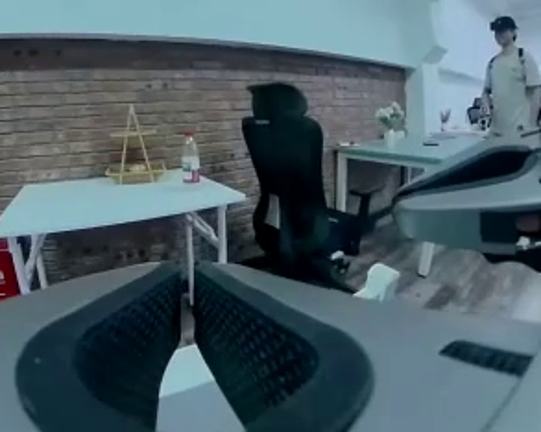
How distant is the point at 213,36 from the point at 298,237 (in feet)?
3.502

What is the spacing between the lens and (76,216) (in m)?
0.705

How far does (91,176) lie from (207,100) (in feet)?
2.417

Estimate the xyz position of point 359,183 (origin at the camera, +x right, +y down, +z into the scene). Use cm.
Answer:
(74.5, -24.7, 242.4)

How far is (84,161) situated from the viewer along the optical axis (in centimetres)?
109.0

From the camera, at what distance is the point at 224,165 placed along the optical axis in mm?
1574

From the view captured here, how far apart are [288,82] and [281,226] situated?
0.966m

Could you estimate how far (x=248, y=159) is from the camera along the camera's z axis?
1669 mm

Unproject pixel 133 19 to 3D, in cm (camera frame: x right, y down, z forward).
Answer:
(-57.0, -84.7, 91.0)

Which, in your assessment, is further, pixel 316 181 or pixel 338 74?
pixel 338 74

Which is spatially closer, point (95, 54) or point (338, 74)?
point (95, 54)

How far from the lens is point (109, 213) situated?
2.492 ft

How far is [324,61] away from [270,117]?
1.045 metres

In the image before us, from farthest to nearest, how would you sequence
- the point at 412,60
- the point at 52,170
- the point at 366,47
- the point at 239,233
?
the point at 412,60, the point at 366,47, the point at 239,233, the point at 52,170

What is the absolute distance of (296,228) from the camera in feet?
4.471

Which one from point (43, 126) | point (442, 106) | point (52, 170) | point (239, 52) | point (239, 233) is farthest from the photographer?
point (442, 106)

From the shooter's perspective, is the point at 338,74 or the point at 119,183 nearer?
the point at 119,183

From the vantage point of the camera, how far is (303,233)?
1347 mm

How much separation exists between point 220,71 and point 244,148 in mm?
480

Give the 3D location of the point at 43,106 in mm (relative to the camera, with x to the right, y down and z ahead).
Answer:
(-988, -433, 893)

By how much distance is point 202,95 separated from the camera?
53.64 inches

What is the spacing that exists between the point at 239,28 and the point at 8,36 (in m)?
1.147

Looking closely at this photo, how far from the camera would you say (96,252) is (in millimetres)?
1269
